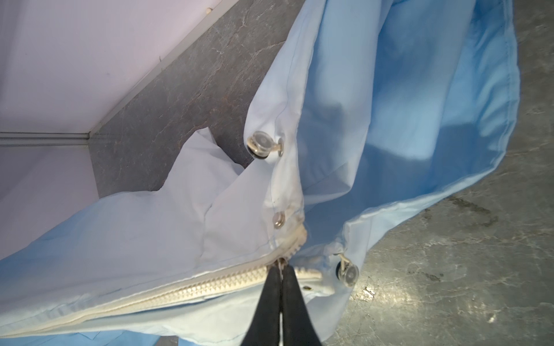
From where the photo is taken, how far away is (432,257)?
18.4cm

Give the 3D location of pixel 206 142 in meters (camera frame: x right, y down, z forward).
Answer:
(-0.115, -0.036, 0.304)

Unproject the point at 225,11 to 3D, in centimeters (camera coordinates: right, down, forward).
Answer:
(-8.0, -21.3, 28.4)

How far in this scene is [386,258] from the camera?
205 millimetres

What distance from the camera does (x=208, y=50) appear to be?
0.304m

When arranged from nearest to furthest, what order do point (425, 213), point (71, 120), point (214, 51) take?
point (425, 213) → point (214, 51) → point (71, 120)

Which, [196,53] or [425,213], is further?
[196,53]

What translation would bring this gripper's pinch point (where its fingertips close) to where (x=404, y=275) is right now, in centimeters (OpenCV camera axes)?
(12.9, 5.4, 10.3)

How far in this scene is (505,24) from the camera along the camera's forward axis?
0.451 feet

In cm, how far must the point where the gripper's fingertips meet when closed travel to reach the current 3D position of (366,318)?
19.8

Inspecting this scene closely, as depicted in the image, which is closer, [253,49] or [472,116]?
[472,116]

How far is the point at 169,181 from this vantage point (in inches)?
12.65

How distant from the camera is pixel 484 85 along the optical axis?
0.488ft

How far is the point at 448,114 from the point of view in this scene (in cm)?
16.2

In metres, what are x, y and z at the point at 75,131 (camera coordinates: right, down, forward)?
(-0.648, -0.105, 0.613)

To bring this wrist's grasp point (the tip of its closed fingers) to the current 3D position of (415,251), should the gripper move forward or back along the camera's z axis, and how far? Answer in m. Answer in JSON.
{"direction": "forward", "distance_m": 0.097}

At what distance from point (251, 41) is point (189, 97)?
0.491 feet

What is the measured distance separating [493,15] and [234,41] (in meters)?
0.266

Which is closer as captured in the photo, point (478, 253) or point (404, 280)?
point (478, 253)

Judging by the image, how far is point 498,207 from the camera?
158 mm

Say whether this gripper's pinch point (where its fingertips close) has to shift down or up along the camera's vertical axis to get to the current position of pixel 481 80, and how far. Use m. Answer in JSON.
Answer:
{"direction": "up", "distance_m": 0.114}

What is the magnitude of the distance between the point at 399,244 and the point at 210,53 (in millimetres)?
350

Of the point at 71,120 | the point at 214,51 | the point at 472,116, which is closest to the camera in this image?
the point at 472,116

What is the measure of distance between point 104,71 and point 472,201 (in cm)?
60.0

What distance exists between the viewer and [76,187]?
2.058 ft

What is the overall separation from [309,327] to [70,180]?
878 mm

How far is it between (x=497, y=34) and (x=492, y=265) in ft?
0.564
